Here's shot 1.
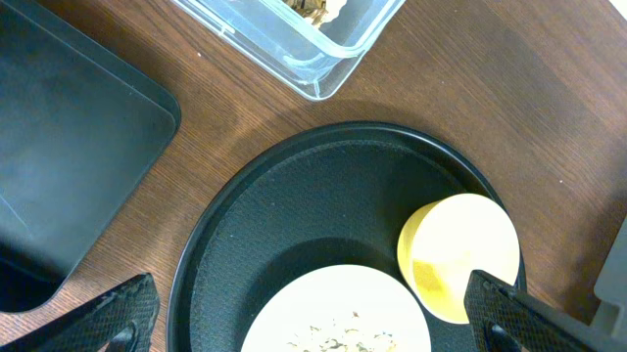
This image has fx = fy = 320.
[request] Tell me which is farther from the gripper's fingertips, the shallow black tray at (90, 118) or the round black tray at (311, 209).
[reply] shallow black tray
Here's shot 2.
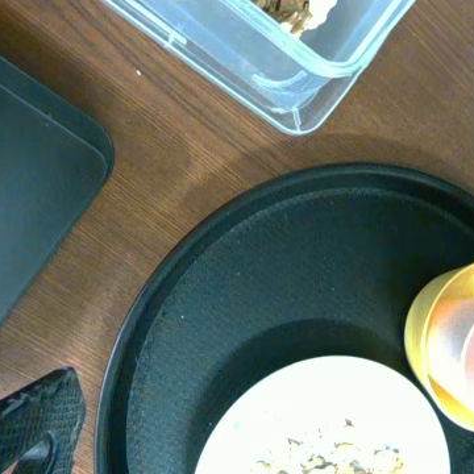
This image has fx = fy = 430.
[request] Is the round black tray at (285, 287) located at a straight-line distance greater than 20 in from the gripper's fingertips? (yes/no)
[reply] no
